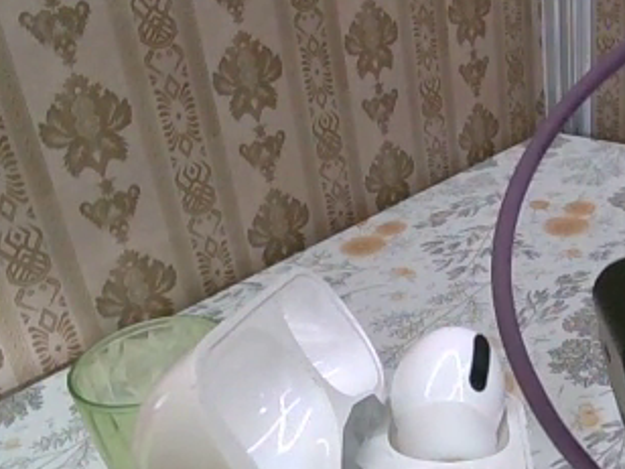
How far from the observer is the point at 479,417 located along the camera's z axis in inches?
3.61

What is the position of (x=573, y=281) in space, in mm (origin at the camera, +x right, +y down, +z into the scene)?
(202, 36, 593)

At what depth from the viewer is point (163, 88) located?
0.63 metres

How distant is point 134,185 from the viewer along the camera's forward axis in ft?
2.06

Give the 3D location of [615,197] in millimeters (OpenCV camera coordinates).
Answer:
(287, -35, 719)

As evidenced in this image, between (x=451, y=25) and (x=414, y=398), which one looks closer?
(x=414, y=398)

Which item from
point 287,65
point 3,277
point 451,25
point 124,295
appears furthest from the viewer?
point 451,25

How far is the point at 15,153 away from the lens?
0.57 m

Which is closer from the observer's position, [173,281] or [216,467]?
[216,467]

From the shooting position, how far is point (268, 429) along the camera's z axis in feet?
0.23

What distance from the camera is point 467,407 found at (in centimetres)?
9.2

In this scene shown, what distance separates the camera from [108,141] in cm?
60.7

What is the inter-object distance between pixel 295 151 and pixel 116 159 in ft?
0.55

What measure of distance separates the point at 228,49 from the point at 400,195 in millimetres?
251

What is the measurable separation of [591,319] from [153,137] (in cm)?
35.6

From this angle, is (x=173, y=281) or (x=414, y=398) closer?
(x=414, y=398)

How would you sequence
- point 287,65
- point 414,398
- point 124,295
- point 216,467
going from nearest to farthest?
point 216,467 < point 414,398 < point 124,295 < point 287,65

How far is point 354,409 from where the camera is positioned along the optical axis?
9.1 cm

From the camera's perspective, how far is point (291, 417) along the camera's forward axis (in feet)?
0.25

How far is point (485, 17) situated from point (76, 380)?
60.6 cm

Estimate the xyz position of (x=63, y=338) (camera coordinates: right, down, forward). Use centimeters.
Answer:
(-18.3, 7.8, 61.8)

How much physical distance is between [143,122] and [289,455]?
57.4cm

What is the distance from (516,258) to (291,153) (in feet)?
0.72
